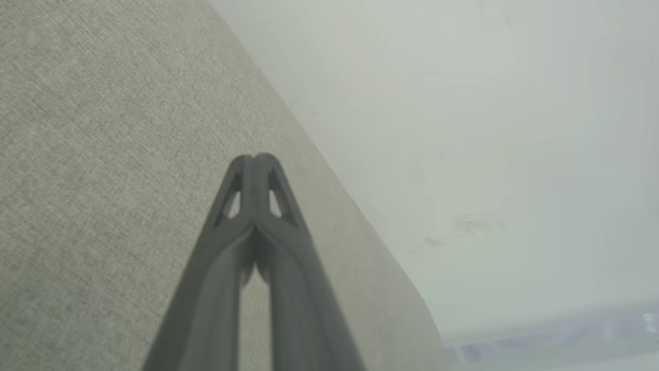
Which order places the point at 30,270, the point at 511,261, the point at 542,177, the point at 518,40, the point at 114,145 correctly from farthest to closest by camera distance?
the point at 511,261
the point at 542,177
the point at 518,40
the point at 114,145
the point at 30,270

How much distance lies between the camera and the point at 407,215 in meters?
0.887

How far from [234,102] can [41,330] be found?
0.222 meters

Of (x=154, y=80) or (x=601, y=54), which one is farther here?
(x=601, y=54)

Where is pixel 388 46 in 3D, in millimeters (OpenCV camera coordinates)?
(93, -220, 615)

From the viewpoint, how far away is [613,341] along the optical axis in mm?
1062

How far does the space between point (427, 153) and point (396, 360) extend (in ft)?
1.390

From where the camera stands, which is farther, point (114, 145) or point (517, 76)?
point (517, 76)

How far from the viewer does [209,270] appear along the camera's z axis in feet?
0.229

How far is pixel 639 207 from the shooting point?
0.867 metres

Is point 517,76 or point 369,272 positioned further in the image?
point 517,76

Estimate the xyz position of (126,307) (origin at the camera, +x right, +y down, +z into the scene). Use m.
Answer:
(-0.091, 0.055, 0.171)

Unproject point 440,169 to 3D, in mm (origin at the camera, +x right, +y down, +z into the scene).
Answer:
(209, -34, 796)

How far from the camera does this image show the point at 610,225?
90.2cm

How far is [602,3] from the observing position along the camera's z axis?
1.913 feet

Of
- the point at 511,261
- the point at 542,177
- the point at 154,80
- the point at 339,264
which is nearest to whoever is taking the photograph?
the point at 154,80

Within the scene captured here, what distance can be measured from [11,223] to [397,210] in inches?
31.00

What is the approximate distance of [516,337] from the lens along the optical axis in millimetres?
1175

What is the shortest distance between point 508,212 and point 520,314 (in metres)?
0.394

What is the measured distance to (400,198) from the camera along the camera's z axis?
0.852 meters

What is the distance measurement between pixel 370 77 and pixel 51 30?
0.534m

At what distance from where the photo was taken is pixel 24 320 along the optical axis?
0.132 metres

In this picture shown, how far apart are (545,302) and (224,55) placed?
3.480ft
